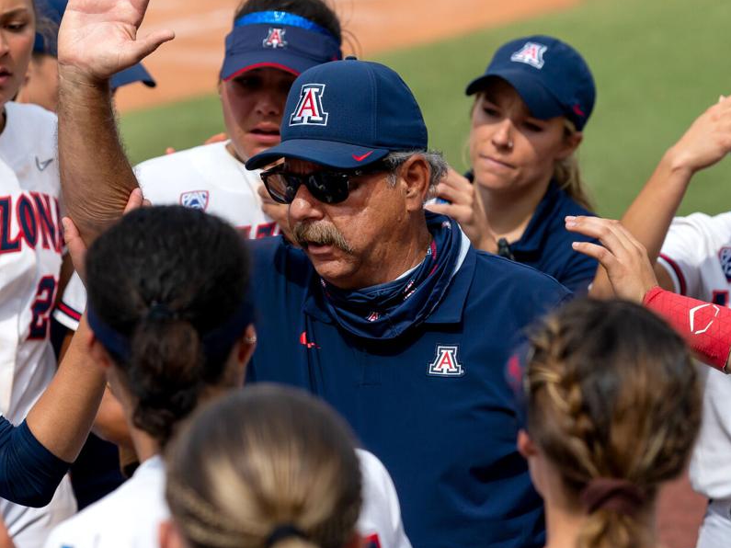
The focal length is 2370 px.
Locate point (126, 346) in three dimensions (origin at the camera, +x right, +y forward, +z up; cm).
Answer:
(-40, 393, -12)

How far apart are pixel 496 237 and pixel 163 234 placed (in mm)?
3793

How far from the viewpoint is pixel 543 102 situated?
768 cm

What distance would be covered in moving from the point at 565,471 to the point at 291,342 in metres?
1.86

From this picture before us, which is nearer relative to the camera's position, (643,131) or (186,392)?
(186,392)

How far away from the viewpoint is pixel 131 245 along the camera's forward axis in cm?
394

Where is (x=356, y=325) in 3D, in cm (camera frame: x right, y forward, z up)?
(-2, 536, -12)

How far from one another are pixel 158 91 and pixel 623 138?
15.5ft

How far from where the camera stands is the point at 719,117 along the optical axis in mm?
6766

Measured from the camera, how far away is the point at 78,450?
500cm

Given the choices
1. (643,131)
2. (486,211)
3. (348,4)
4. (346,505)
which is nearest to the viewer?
(346,505)

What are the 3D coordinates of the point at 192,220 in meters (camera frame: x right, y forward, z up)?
(-0.29, 4.04, 0.09)

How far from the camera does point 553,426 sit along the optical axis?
3.69 m

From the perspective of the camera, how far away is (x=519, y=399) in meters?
4.00

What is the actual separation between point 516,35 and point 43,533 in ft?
60.9

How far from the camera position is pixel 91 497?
7506 millimetres

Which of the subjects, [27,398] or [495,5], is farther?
[495,5]

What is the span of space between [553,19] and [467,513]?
21167 mm

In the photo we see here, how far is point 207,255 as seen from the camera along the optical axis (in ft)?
12.9

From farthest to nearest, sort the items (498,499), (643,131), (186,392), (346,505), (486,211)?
(643,131), (486,211), (498,499), (186,392), (346,505)

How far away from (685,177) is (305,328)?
1695 millimetres

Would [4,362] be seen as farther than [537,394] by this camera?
Yes

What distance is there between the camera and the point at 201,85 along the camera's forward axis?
72.7ft
